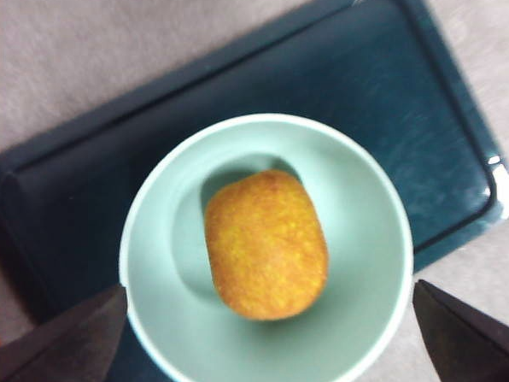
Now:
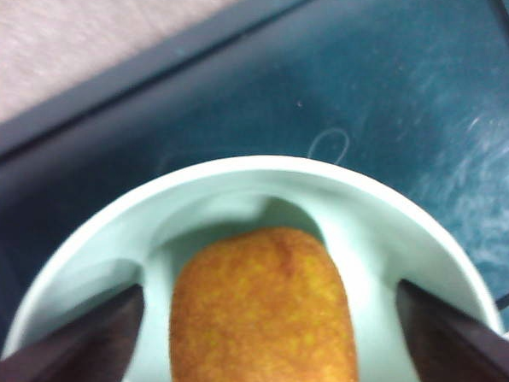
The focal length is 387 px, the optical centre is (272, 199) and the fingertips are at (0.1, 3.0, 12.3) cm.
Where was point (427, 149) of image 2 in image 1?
[374, 135]
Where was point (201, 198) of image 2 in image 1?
[219, 153]
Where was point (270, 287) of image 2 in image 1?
[265, 198]
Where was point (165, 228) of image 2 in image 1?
[197, 177]
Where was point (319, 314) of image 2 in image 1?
[297, 212]
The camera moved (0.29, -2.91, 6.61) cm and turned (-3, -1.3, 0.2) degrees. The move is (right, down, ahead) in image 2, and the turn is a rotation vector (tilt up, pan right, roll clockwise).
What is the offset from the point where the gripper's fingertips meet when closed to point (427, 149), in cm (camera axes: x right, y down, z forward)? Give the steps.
In image 1: (374, 135)
Lens distortion: small
Without the rotation = (374, 135) rotated by (3, 1.3, -0.2) degrees = (384, 113)
Disparity in x = 384 - 427 = -43 px
Pixels from centre = 384 - 272 = 112 px
Depth = (focal length · move right - pixels from centre · move ahead) / disparity = (387 · 0.29 - 112 · 6.61) / (-43) = (112.23 - 740.32) / (-43) = -628.09 / (-43) = 14.6 cm
Right of the camera = (x - centre x) · depth / focal length = (427 - 272) · 14.6 / 387 = 5.8 cm
Down from the camera = (y - centre y) · depth / focal length = (149 - 199) · 14.6 / 387 = -1.9 cm
From the fingertips = (right, down, depth) - fingertips = (5.8, -1.9, 14.6) - (0.1, 3.0, 12.3) = (5.7, -4.9, 2.3) cm
Would the fingertips close on that exact spot? no
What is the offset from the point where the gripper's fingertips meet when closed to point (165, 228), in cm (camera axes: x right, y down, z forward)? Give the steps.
In image 1: (197, 177)
Lens distortion: small
Without the rotation = (197, 177) rotated by (3, 1.3, -0.2) degrees = (206, 157)
Disparity in y = 157 - 228 = -71 px
Pixels from centre = 157 - 199 = -42 px
Depth = (focal length · move down - pixels from centre · move ahead) / disparity = (387 · (-2.91) - (-42) · 6.61) / (-71) = (-1126.17 - (-277.62)) / (-71) = -848.55 / (-71) = 12.0 cm
Right of the camera = (x - centre x) · depth / focal length = (165 - 272) · 12.0 / 387 = -3.3 cm
Down from the camera = (y - centre y) · depth / focal length = (228 - 199) · 12.0 / 387 = 0.9 cm
From the fingertips = (right, down, depth) - fingertips = (-3.3, 0.9, 12.0) - (0.1, 3.0, 12.3) = (-3.4, -2.1, -0.3) cm
Would the fingertips close on that exact spot? no
